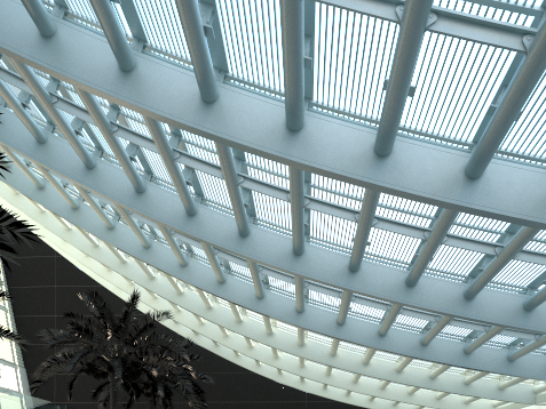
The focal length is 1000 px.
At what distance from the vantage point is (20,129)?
1758cm

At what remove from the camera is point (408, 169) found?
10829mm

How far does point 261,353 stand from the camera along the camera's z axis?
34.6m

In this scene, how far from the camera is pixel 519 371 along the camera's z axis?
22224mm

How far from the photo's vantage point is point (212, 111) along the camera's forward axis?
1107 cm

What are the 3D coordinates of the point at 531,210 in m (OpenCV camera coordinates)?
(2.63, 0.09, 10.67)

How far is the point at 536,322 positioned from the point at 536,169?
627cm

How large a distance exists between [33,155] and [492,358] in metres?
11.0

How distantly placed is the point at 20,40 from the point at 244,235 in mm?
6420

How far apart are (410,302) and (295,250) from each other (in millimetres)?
2051

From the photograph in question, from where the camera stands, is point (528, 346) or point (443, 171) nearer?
point (443, 171)

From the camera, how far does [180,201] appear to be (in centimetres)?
1715

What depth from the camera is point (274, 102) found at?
36.3ft

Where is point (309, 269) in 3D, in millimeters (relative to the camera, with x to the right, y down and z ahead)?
(607, 1055, 16784)

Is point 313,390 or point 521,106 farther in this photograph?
point 313,390

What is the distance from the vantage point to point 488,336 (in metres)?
19.7

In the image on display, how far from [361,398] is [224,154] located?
2886 centimetres

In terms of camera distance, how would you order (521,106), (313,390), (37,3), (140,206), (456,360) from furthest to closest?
(313,390), (456,360), (140,206), (37,3), (521,106)

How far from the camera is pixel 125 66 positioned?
11090 millimetres

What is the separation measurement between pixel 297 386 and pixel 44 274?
11.8m

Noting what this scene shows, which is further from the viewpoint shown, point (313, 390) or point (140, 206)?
point (313, 390)

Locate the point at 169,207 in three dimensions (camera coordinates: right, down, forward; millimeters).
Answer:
(-1726, 47, 17132)

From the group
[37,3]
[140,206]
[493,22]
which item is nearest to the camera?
[493,22]
